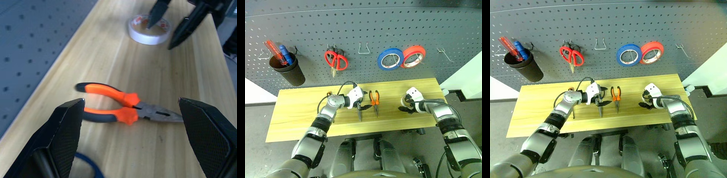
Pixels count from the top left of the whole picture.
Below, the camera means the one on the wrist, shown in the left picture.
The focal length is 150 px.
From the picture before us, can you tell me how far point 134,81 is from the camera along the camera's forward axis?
218 mm

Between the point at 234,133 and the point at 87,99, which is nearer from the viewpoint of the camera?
the point at 234,133

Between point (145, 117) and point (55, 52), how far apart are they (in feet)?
0.625

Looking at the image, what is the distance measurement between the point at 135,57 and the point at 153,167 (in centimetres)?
16.8

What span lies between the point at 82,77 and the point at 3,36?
0.340 ft

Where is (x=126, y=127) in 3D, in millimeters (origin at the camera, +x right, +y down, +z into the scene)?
(10, 45, 175)

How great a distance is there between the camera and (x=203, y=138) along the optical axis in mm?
73

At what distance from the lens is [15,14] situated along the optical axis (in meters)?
0.169

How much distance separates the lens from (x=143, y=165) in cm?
15.2

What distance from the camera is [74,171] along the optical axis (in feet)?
0.481

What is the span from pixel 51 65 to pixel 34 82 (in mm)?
44

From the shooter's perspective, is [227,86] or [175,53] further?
[175,53]

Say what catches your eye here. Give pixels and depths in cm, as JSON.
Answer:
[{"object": "tape", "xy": [150, 28], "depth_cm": 28.6}, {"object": "pliers", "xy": [128, 107], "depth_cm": 17.6}]

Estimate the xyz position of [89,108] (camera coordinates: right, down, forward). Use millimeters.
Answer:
(-36, 22, 179)

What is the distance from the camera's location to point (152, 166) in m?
0.151

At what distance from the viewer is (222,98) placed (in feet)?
0.663

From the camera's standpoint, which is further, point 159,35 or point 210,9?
point 159,35

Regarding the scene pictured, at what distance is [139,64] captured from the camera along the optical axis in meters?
0.240
